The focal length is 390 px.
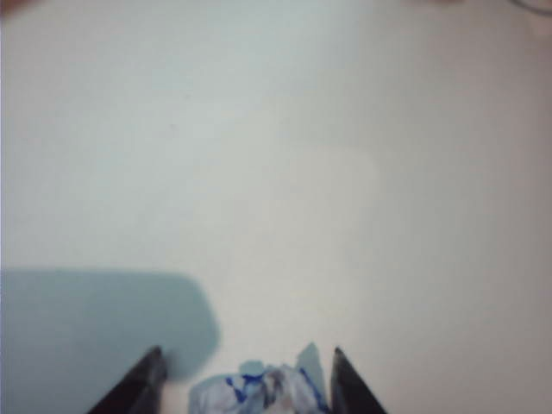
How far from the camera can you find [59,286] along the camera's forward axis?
0.105 metres

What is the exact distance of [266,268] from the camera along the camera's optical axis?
119mm

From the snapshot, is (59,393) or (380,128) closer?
(59,393)

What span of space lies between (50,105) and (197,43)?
0.051 m

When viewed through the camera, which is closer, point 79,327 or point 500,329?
point 79,327

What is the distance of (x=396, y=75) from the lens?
0.152m

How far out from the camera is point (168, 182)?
4.72 inches

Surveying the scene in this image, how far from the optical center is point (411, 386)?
0.387ft

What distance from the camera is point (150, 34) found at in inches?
5.24

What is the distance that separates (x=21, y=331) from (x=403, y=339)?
0.107 meters

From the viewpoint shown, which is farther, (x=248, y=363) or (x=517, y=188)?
(x=517, y=188)

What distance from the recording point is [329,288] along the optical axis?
121mm

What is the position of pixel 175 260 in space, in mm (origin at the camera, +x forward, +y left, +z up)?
(114, 31, -15)

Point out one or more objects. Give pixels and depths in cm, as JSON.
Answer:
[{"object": "paper ball", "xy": [259, 392], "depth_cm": 10.7}]

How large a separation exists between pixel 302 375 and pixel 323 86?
0.320ft

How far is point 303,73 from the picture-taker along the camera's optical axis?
14.3 cm

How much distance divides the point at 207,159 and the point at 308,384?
0.074m

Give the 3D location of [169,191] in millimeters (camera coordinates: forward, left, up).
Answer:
(119, 35, 5)
